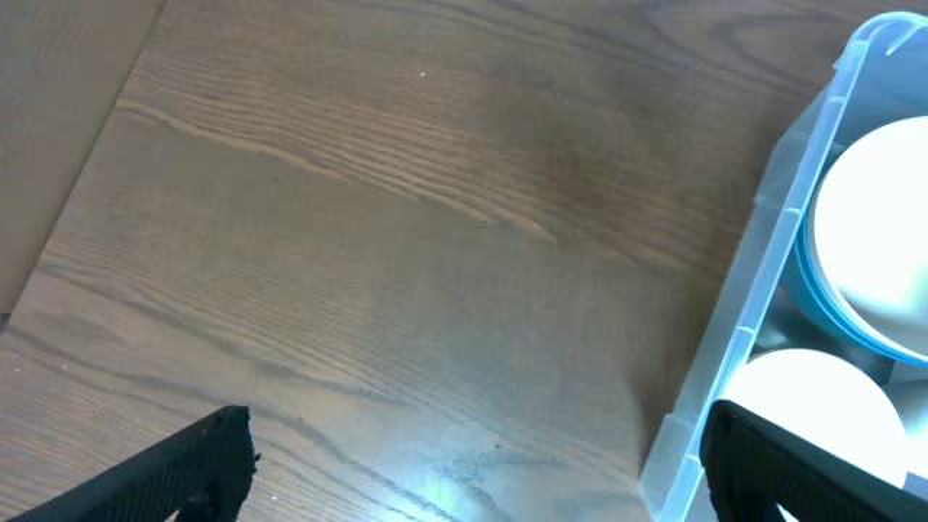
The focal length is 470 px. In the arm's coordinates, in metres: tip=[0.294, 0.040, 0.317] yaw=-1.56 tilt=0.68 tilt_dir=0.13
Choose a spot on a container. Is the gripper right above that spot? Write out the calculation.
Container: pixel (875, 94)
Going straight down, the gripper lands at: (500, 381)
Offset right in the picture ≈ 0.290 m
Offset up in the picture ≈ 0.217 m
Picture right, in the arm's axes = (cos(yaw), sin(yaw)) = (cos(-1.56), sin(-1.56)) = (0.011, -1.000)
Picture up, in the arm's axes = (-sin(yaw), cos(yaw)) = (1.000, 0.011)
Move = offset right * picture right + offset up * picture up = 0.290 * (0.011, -1.000) + 0.217 * (1.000, 0.011) = (0.220, -0.288) m
Goal = tip + move = (0.294, 0.040) + (0.220, -0.288) = (0.514, -0.248) m
Distance to move = sqrt(0.220^2 + (-0.288)^2) = 0.362 m
Lined up (within 0.02 m)? 0.362 >= 0.02, so no
